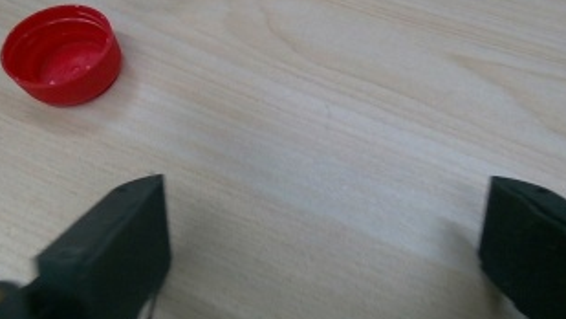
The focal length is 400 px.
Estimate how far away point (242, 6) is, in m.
0.142
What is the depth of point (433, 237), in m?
0.102
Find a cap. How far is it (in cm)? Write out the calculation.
Position in the image: (63, 54)
Edge pixels: (27, 16), (104, 93)
Span in the image = sqrt((104 - 27)^2 + (93 - 16)^2) = 109 px
Actual span: about 3.4 cm
Distance from the camera = focal length * actual span / span in the image = 400 * 3.4 / 109 = 12.5 cm
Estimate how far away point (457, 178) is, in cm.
11.0
